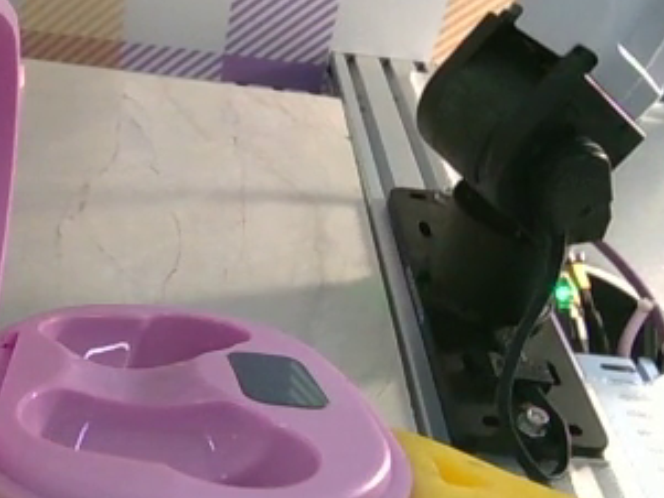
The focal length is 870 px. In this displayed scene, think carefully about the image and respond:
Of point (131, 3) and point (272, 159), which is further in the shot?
point (131, 3)

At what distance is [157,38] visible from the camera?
70.8 cm

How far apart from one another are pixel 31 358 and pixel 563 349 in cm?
42.2

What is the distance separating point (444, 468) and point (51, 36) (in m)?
0.69

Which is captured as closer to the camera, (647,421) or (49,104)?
(647,421)

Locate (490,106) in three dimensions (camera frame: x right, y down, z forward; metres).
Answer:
(0.068, -0.063, 0.395)

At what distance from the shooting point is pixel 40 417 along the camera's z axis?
72 millimetres

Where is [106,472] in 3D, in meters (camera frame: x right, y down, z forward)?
(-0.016, 0.016, 0.062)

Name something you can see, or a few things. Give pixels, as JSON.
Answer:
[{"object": "charging case", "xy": [177, 483]}]

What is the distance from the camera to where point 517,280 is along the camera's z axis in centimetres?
44.4

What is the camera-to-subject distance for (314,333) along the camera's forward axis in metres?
0.45

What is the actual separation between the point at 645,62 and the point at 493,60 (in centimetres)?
6.1

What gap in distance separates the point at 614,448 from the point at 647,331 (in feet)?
0.31

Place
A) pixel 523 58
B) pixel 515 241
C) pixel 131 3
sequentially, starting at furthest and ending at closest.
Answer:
1. pixel 131 3
2. pixel 515 241
3. pixel 523 58

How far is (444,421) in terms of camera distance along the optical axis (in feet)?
1.37

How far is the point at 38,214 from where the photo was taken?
1.553 ft

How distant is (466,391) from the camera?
16.92 inches

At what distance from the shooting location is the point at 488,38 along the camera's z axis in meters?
0.41
